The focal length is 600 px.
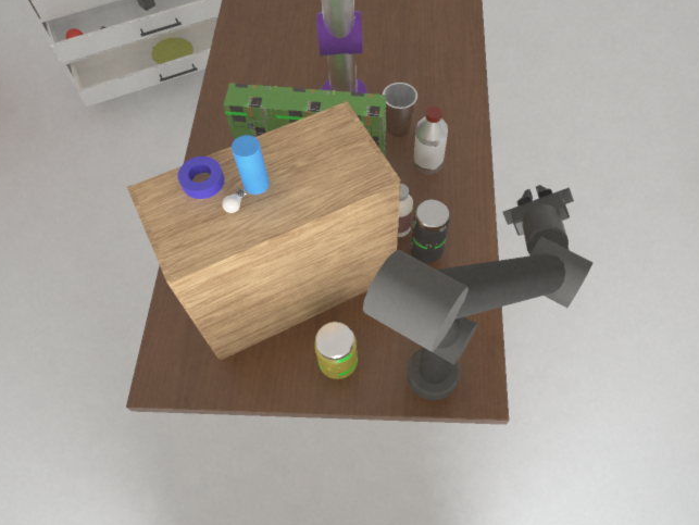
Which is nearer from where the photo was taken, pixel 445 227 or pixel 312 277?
pixel 312 277

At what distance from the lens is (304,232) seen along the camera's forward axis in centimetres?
86.0

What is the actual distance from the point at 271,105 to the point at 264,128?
0.057 metres

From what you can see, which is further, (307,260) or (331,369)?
(331,369)

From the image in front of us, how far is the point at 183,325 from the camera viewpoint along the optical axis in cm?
109.9

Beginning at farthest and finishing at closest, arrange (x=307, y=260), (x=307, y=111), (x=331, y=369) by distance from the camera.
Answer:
(x=307, y=111) > (x=331, y=369) > (x=307, y=260)

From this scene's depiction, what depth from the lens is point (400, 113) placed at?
1.221 meters

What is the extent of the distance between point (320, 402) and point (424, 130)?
54.1 cm

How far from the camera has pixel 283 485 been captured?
183.0 centimetres

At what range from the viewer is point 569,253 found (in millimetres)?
752

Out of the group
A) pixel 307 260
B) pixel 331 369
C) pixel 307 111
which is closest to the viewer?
pixel 307 260

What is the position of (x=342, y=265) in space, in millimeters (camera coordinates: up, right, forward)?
(-5, -11, 994)

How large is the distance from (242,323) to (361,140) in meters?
0.350

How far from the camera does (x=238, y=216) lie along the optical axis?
85.5 cm

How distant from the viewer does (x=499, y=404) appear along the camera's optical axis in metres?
1.001

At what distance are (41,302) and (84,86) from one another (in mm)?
919

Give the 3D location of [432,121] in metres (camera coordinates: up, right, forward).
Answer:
(0.265, 0.155, 1.130)

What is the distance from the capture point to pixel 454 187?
48.24 inches

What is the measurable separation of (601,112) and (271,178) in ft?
6.800

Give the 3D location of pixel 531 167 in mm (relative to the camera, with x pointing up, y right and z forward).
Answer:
(378, 725, 2382)

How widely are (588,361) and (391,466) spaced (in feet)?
2.461

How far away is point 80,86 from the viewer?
248.3 cm
